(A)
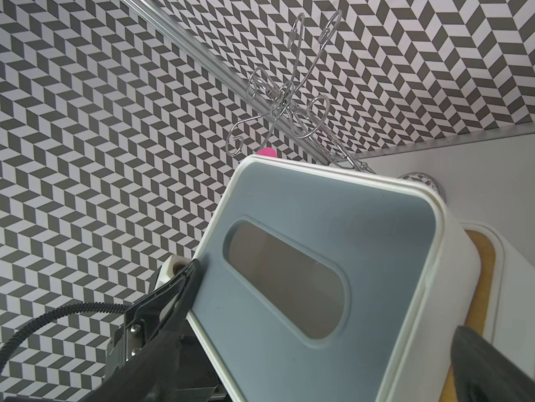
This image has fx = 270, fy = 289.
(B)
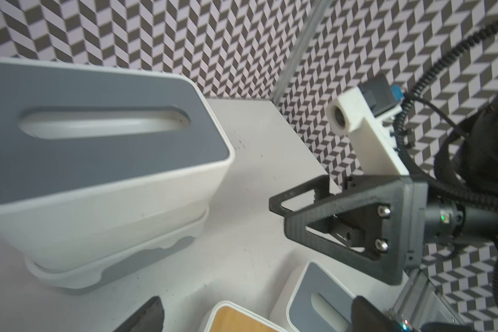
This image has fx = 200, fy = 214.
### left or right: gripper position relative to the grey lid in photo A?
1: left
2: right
1

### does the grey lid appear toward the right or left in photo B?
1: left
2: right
1

